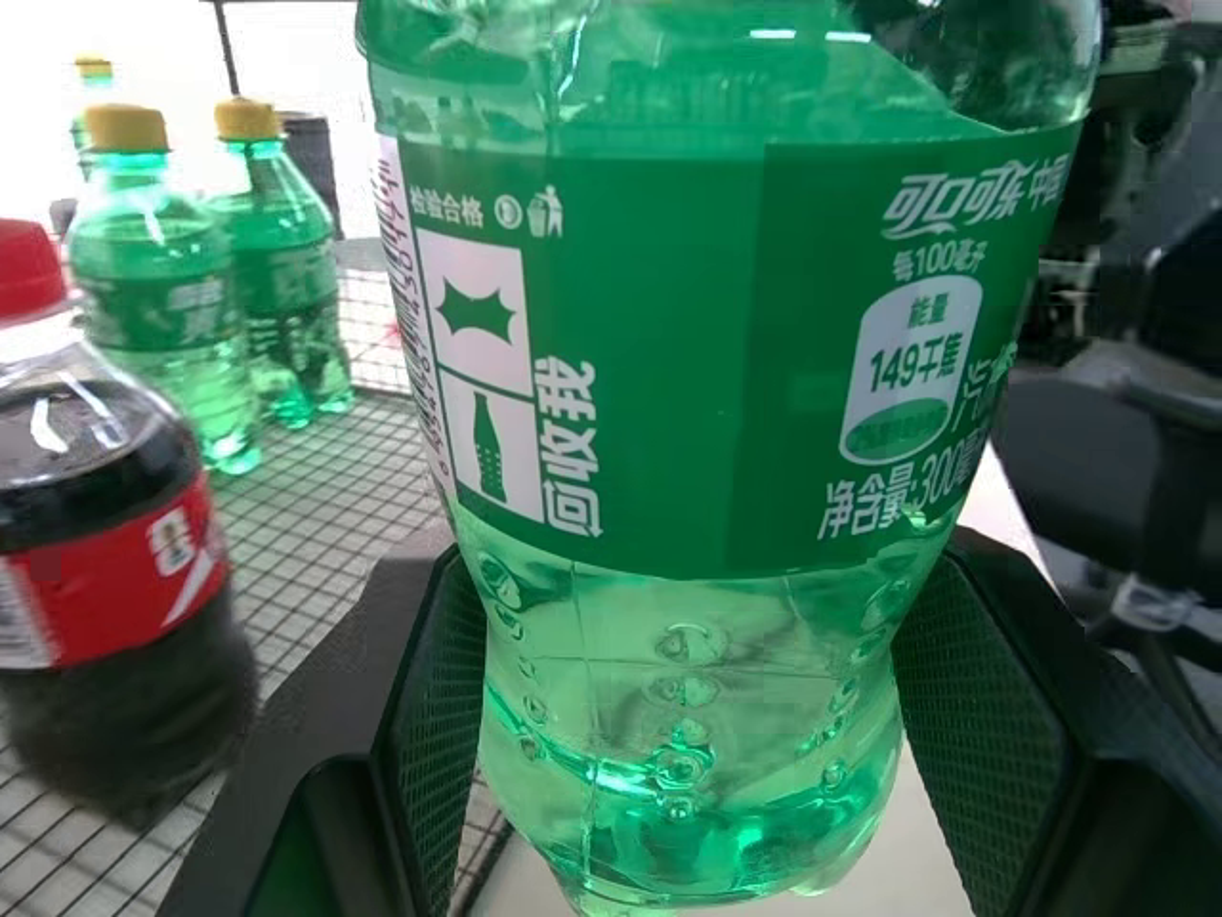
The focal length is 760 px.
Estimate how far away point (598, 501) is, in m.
0.059
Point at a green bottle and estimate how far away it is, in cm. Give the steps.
Pixel: (273, 218)
Endpoints: (242, 98), (319, 410)
Span in the image = √((319 − 242)² + (410 − 98)²) = 321 px
True span ≈ 15.6 cm
Distance from the camera = focal length × true span / span in the image = 760 × 15.6 / 321 = 36.9 cm
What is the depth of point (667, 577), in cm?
6.3
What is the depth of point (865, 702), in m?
0.083
